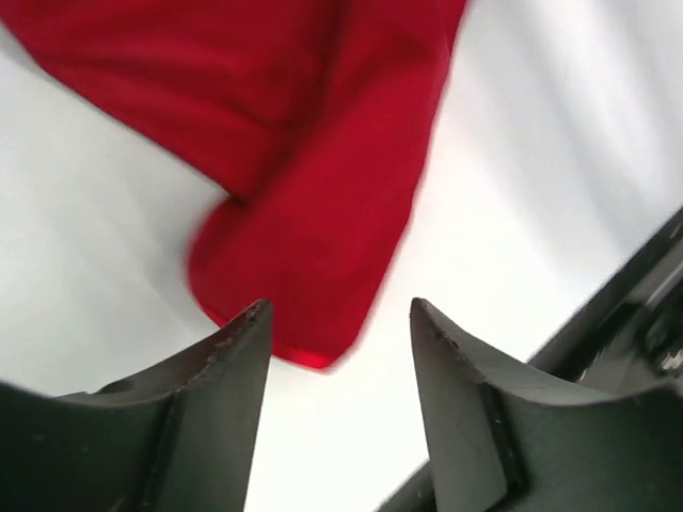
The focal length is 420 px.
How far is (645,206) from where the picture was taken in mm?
366

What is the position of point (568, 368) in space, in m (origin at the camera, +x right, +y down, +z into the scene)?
(0.175, 0.086, 0.325)

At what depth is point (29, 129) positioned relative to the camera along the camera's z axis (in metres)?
0.199

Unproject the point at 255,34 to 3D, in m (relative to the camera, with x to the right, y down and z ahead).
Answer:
(-0.051, -0.127, 0.233)

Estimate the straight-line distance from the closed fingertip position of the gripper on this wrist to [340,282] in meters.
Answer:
0.091

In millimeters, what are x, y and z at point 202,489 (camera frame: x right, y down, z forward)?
(-27, 43, 77)

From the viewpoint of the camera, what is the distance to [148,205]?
0.218m

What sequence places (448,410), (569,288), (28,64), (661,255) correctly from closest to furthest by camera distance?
(448,410) → (28,64) → (569,288) → (661,255)

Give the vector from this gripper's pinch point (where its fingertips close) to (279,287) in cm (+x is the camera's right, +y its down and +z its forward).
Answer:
(-3.5, -0.2, 8.1)

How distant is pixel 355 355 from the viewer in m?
0.259

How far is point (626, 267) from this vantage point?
35.5 centimetres

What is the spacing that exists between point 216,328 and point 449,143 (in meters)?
0.196

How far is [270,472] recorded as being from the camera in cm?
23.7

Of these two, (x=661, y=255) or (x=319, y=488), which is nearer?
(x=319, y=488)

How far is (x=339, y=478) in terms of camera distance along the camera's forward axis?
0.828 ft

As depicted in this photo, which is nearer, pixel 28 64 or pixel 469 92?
pixel 28 64

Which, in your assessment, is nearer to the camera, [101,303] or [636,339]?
[101,303]

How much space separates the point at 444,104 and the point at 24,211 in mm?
256

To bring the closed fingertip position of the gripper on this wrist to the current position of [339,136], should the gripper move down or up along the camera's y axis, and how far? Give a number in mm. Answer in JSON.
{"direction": "up", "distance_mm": 88}

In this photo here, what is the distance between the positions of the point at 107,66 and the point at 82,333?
5.35 inches

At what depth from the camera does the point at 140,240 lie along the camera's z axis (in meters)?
0.216

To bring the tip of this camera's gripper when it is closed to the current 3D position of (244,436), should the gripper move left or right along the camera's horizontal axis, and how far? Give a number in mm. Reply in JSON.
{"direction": "left", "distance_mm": 24}

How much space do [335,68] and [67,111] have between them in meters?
0.143

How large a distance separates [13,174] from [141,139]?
6.0 centimetres

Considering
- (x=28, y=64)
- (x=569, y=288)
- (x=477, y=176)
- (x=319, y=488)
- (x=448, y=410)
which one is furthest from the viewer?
(x=569, y=288)

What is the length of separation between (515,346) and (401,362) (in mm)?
96

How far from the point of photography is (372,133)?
0.243 metres
